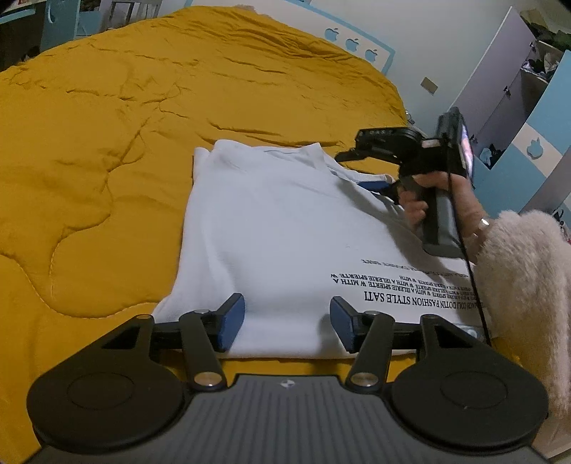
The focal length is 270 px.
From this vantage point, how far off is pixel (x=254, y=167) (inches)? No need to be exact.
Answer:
12
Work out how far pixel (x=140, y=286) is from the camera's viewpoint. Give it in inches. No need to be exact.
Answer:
6
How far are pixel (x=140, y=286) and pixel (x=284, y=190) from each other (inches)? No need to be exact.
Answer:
7
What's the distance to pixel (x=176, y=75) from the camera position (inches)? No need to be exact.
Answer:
19
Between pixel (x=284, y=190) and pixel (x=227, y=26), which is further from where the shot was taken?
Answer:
pixel (x=227, y=26)
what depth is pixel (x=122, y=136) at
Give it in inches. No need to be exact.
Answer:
10
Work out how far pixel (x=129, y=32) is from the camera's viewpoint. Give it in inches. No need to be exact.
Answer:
25
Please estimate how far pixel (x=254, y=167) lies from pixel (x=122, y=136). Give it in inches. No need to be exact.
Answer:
6
